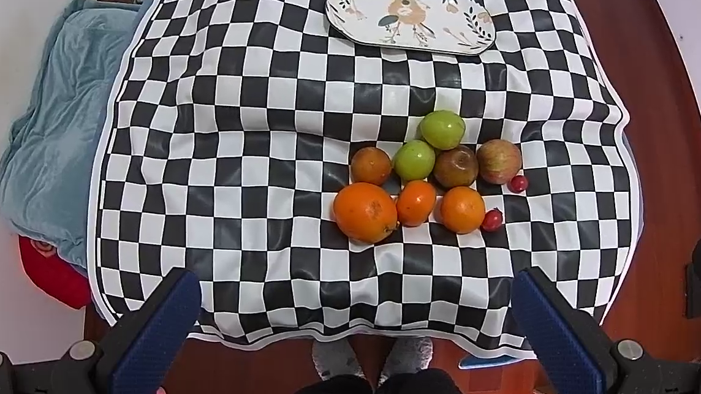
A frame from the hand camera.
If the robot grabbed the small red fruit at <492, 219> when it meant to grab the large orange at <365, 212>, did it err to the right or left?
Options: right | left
right
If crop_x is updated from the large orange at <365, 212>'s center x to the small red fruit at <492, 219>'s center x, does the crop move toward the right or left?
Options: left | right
right
